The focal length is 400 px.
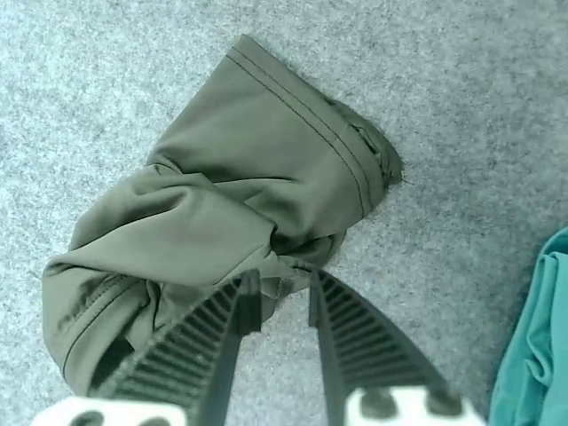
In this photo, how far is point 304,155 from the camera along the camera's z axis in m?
0.228

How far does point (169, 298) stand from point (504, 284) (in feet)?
0.649

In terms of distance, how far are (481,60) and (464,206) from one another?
0.284 feet

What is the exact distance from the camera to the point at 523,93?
0.241 metres

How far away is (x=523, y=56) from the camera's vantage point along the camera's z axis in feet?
0.781

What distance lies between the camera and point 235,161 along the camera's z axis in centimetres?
22.8

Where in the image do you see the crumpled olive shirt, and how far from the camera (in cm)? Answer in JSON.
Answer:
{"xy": [223, 204], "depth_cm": 20.8}

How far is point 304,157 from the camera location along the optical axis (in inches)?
8.94

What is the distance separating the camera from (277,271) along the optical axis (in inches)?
7.71

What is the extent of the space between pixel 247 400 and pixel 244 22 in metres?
0.231

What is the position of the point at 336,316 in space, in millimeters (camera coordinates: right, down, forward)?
(16, 28, 107)

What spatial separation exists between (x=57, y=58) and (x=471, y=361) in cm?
31.3

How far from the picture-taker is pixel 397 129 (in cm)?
24.4

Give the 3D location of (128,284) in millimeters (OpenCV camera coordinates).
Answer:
(-75, 37, 204)

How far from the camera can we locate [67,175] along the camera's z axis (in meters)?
0.253
